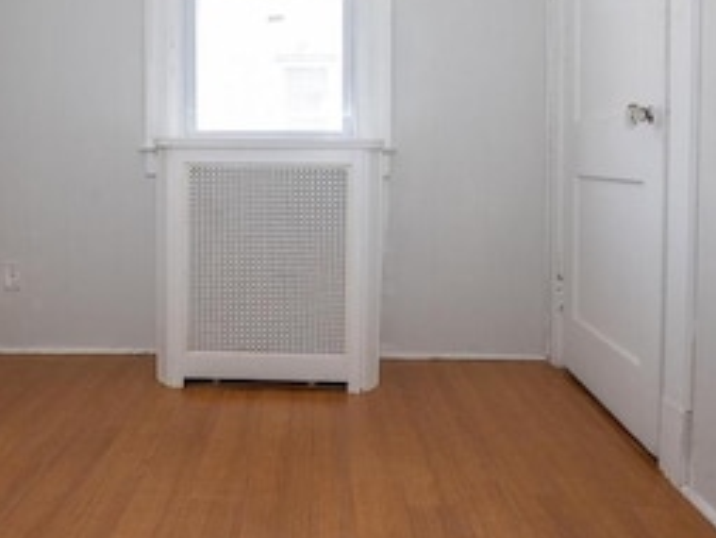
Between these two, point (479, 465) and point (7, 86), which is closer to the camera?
point (479, 465)

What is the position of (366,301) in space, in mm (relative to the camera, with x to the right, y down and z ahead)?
(19, 96, 2606)

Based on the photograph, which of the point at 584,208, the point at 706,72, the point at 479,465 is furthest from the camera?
the point at 584,208

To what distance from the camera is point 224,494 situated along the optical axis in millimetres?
1811

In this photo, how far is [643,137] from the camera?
2.05 metres

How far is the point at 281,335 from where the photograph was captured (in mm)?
2620

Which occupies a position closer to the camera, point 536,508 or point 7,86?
point 536,508

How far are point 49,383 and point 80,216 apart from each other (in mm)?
670

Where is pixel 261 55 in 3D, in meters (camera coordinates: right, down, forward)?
(-0.39, -0.87, 2.92)

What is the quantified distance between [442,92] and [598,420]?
1.29m

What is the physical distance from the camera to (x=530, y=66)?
287 cm

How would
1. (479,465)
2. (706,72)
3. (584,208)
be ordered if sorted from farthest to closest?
1. (584,208)
2. (479,465)
3. (706,72)

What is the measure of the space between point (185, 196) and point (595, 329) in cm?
143

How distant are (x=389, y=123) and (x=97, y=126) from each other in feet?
3.76

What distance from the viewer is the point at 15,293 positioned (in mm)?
2962

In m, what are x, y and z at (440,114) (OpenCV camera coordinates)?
(0.31, -0.61, 2.89)

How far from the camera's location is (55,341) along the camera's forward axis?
118 inches

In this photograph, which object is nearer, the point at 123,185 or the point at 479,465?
the point at 479,465

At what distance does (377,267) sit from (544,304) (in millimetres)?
742

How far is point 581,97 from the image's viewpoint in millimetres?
2582

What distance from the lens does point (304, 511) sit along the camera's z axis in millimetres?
1743

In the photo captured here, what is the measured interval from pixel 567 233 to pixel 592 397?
0.58m

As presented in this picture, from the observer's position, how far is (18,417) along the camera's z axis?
2292mm
